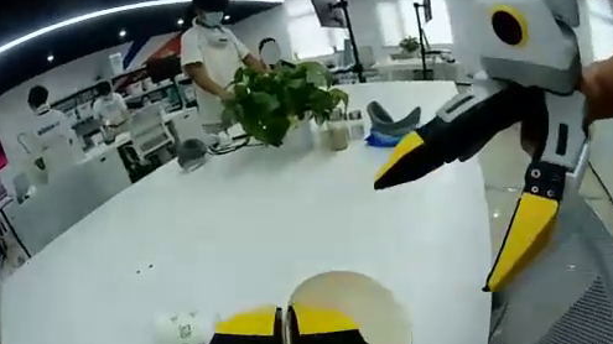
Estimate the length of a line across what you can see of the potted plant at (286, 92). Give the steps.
True span ≈ 32.8 cm
Opposite edges: (234, 120), (329, 71)
Apparent span = sqrt((329 - 234)^2 + (120 - 71)^2) = 107 px
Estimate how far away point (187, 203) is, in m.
0.722
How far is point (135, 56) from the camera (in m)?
4.816
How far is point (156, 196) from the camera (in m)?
0.827
